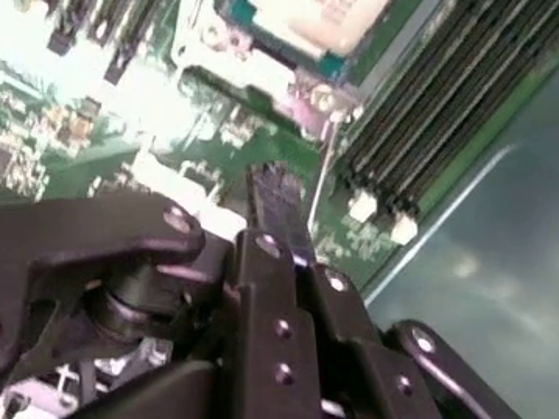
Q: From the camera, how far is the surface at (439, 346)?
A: 12.2 cm
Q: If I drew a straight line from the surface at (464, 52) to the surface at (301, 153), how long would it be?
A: 6.8 cm
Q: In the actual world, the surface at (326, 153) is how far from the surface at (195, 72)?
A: 5.8 cm
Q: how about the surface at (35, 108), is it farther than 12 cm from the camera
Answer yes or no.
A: yes
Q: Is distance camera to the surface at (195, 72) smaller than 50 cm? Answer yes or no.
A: yes
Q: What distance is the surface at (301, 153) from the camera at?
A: 24.5 cm
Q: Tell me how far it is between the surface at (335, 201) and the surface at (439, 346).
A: 11.9 cm
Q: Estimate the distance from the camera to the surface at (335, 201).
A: 23.7 cm
